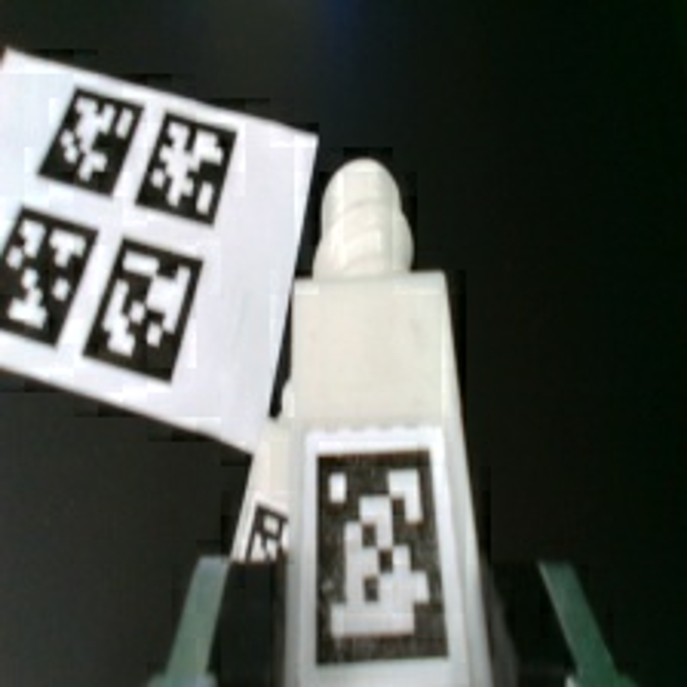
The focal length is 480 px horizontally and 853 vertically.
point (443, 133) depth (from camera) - 31.4 cm
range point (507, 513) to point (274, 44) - 22.9 cm
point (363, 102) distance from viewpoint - 32.0 cm
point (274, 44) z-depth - 33.4 cm
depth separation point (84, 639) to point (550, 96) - 13.2 cm
